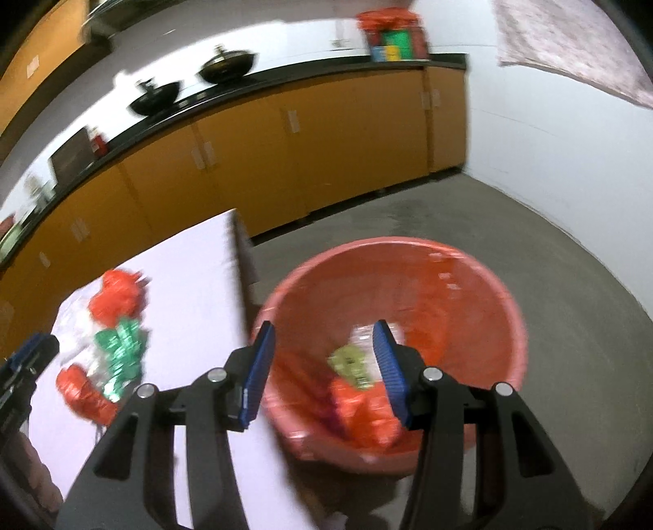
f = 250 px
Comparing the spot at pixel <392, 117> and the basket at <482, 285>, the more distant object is the spot at pixel <392, 117>.
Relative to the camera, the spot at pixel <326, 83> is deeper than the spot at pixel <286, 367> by 64.0 cm.
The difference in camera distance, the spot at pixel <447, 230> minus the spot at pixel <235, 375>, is 99.2 cm.
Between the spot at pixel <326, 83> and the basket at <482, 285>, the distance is 104.9 cm.
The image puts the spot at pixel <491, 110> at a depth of 99.7 cm.
